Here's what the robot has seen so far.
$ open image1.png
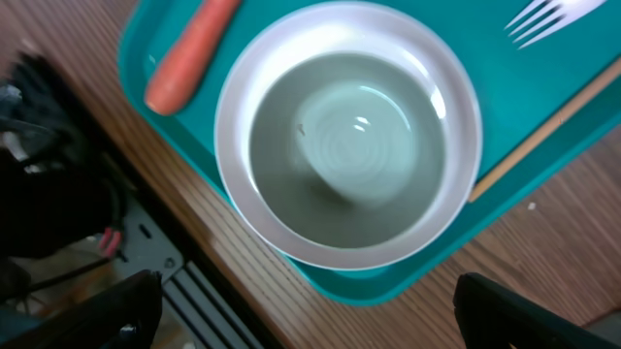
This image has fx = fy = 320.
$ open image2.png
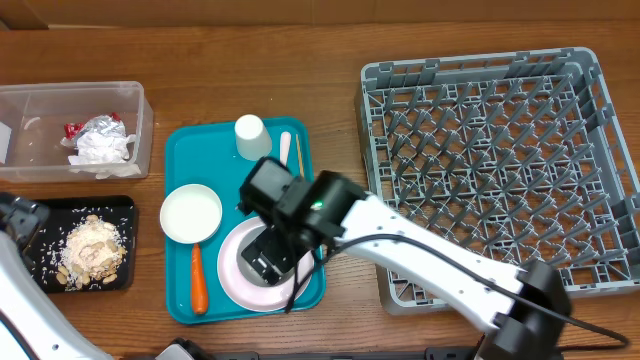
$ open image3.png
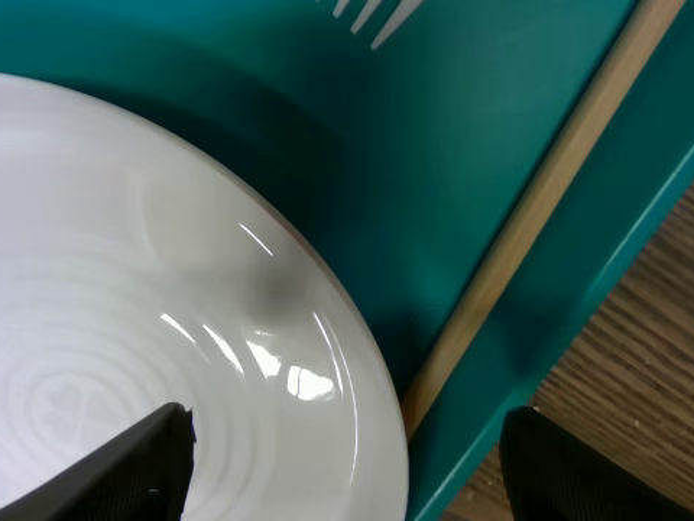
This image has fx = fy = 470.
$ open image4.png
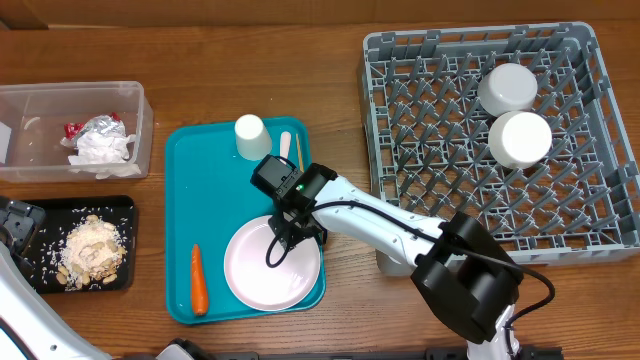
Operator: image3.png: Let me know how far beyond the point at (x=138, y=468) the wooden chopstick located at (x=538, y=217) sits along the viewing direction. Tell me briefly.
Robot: 3.6 centimeters.
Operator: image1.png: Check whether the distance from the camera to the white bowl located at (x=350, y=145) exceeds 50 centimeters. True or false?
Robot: False.
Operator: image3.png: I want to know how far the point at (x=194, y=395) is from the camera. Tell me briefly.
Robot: Estimated at 12.7 centimeters.
